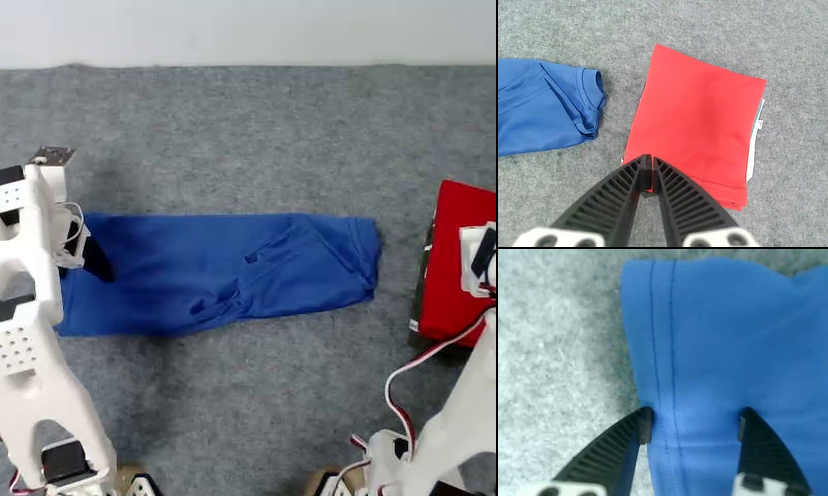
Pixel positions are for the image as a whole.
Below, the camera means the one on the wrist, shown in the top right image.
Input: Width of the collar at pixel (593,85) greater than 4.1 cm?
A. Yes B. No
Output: B
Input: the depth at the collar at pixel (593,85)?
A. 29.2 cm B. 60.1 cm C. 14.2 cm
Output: A
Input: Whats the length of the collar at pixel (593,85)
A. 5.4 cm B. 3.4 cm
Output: A
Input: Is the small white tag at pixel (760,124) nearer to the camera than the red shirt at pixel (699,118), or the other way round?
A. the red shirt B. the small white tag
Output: A
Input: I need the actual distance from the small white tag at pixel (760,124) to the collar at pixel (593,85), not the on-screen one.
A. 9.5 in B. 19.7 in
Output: A
